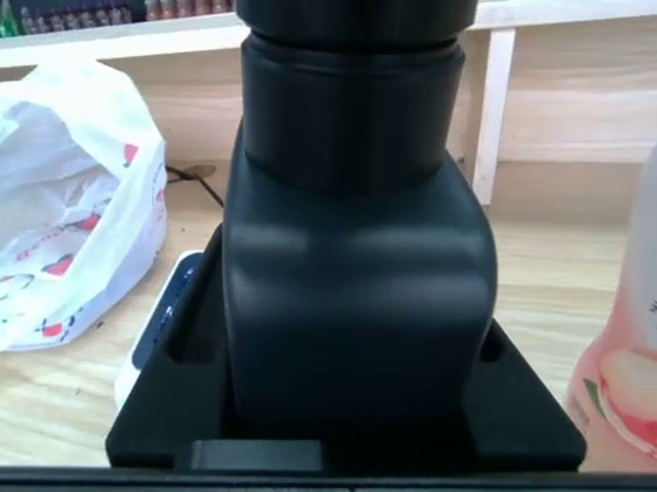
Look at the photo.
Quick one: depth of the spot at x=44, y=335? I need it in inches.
12.2 in

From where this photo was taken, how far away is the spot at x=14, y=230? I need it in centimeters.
46.9 cm

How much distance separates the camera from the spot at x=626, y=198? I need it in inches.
16.9 in

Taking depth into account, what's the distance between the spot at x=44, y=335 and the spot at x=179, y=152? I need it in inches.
14.1 in

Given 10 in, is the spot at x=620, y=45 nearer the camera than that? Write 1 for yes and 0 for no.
0

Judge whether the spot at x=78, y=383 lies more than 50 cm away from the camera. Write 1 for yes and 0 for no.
0

